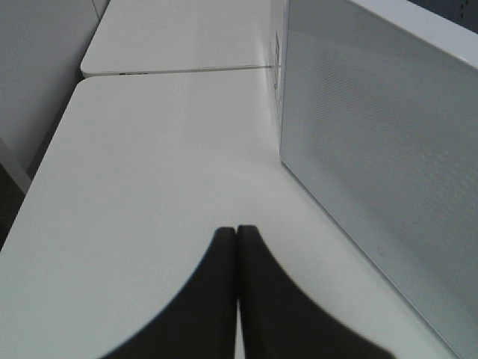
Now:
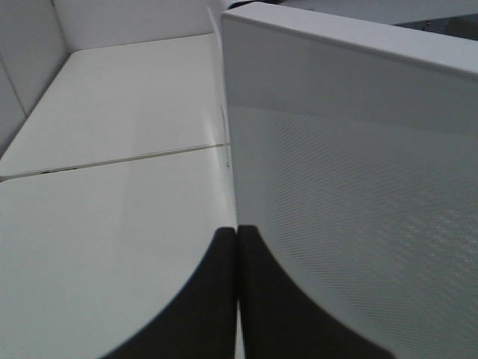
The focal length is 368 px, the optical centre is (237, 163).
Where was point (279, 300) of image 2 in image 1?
on the gripper
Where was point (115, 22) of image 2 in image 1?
out of view
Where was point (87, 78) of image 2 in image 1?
out of view
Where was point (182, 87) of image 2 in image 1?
[238, 4]
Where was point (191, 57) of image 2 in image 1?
out of view
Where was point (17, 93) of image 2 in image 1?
out of view
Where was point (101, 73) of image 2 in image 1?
out of view
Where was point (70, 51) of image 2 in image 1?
out of view
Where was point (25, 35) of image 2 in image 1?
out of view
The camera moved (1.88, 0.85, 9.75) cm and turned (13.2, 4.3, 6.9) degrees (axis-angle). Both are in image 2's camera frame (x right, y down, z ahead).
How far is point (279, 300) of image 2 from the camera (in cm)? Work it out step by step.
In image 1: it moves with the camera, so can't triangulate
Depth ≈ 7.7 cm
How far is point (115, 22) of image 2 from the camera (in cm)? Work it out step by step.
In image 1: out of view, so can't triangulate
Depth ≈ 83.5 cm
